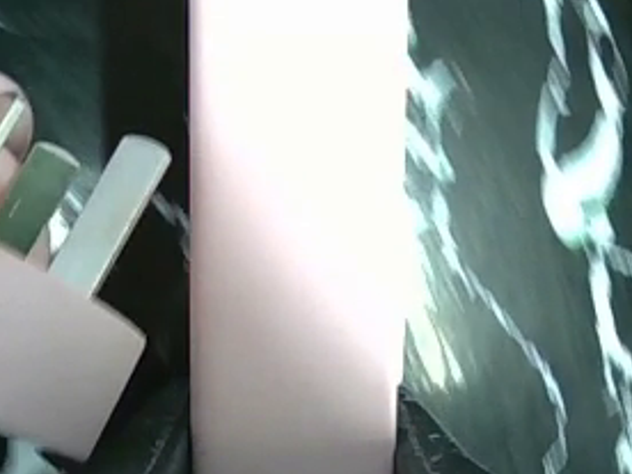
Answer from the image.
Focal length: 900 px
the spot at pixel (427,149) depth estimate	17.0 cm
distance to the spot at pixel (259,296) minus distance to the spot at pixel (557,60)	-6.4 cm
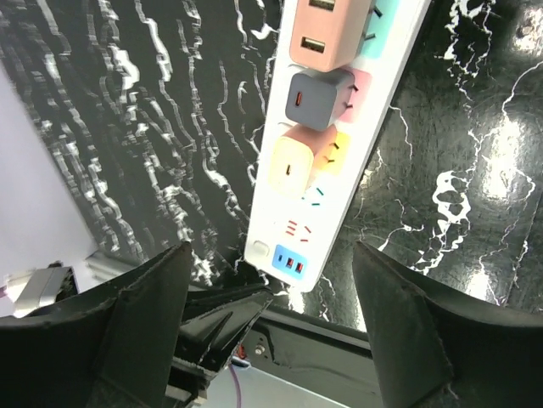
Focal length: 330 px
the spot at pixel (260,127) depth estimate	29.1 cm
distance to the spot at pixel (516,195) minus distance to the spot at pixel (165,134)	-13.0 cm
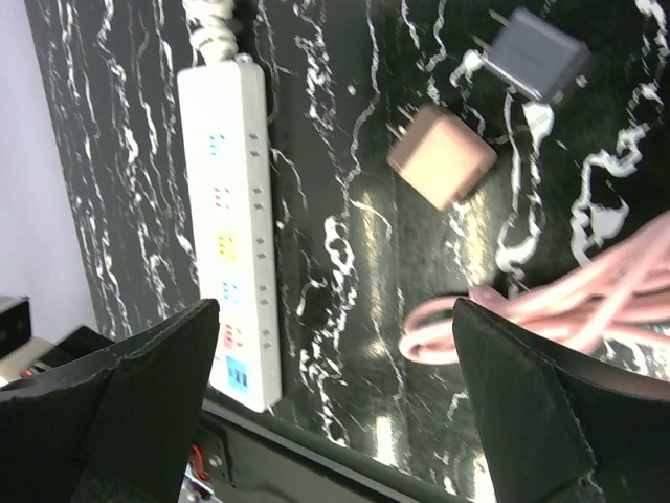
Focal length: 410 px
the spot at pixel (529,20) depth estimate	17.8 cm
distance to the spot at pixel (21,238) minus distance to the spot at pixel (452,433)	35.1 cm
